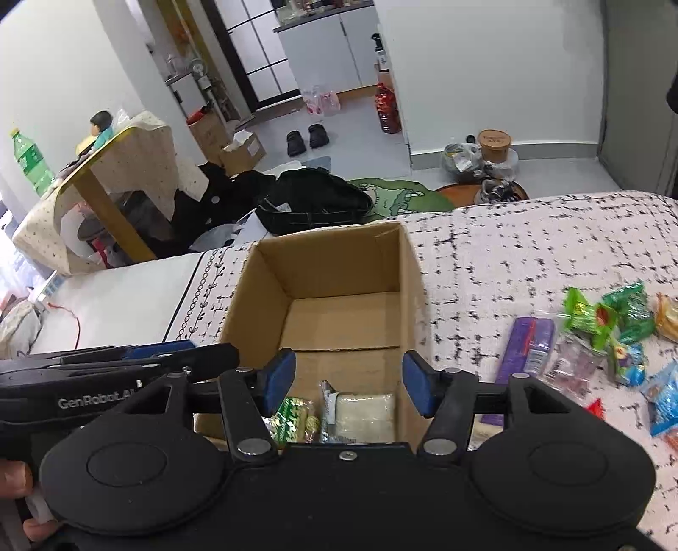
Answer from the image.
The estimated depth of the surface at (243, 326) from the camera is 279 millimetres.
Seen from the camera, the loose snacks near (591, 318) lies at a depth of 220 millimetres.
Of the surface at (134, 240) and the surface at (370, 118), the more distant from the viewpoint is the surface at (370, 118).
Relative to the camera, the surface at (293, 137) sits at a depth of 1719 millimetres.
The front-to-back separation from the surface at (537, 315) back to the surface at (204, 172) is 999 millimetres.
